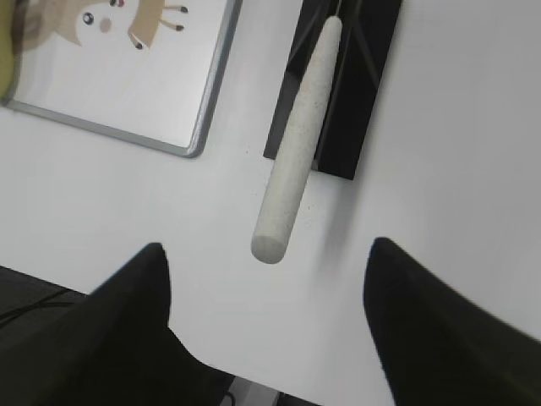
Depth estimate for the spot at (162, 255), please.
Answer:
11.3 centimeters.
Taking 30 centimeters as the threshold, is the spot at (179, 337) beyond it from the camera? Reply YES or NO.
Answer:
YES.
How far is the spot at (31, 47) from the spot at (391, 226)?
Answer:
35.7 centimeters.
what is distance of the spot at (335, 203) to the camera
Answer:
35.3 centimeters.
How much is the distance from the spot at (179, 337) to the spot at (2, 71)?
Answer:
27.9 centimeters.
